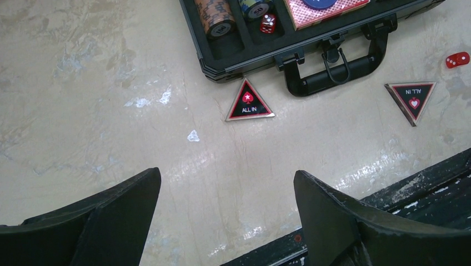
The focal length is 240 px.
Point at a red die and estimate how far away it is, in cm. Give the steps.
Position in the image: (269, 19)
Endpoints: (266, 32), (269, 14)
Size in the image = √((269 - 266)² + (32 - 14)²) = 18 px
Real size ≈ 2.2 cm
Distance from the camera = focal length × real size / size in the image = 240 × 2.2 / 18 = 29.3 cm
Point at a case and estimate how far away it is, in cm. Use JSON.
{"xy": [247, 51], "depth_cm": 29.1}
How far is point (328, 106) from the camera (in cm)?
33.7
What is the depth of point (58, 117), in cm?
34.9
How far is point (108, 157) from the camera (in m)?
0.344
